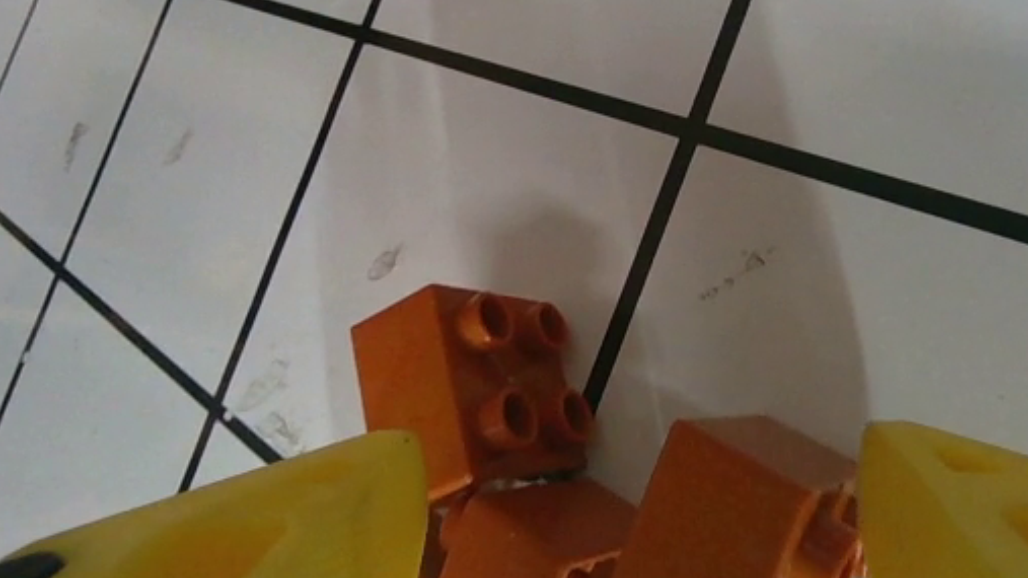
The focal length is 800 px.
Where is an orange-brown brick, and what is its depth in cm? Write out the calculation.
Pixel: (461, 368)
Endpoints: (363, 409), (561, 364)
Apparent size = √((561 − 363)² + (409 − 364)²) = 203 px
Actual size ≈ 3.4 cm
Depth = focal length × actual size / apparent size = 800 × 3.4 / 203 = 13.4 cm
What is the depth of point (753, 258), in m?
0.135
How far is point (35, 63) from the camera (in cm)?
29.9
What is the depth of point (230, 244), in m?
0.211
